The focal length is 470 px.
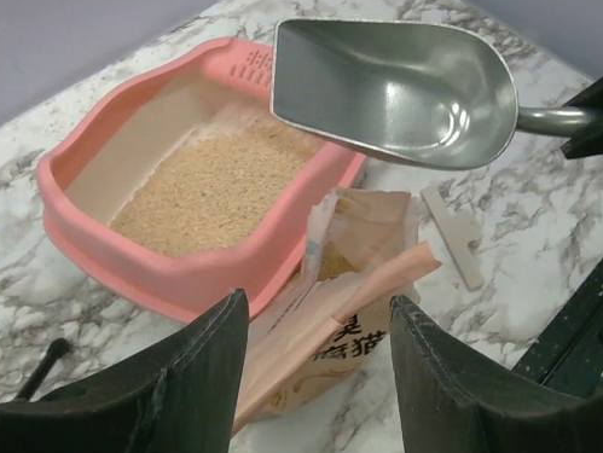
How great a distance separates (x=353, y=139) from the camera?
267 mm

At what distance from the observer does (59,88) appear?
0.733 metres

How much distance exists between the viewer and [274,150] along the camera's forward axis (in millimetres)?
649

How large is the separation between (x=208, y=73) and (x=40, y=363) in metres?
0.389

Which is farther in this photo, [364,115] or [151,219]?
[151,219]

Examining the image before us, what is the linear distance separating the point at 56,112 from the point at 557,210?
2.342 feet

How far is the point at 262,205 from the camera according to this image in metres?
0.598

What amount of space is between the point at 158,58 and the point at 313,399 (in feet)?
1.855

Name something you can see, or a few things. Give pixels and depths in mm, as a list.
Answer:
- bag [335,323]: 254 mm

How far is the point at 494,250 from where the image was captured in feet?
1.899

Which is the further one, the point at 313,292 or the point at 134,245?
the point at 134,245

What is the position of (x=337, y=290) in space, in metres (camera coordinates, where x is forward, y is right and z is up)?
(0.298, 0.023, -0.041)

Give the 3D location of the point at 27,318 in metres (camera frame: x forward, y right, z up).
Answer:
(0.564, -0.316, -0.107)

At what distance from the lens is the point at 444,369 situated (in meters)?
0.083

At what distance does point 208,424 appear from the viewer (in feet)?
0.334

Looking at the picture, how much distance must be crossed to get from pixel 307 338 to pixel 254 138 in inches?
17.68

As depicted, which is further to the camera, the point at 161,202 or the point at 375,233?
the point at 161,202

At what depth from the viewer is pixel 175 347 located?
0.325 feet
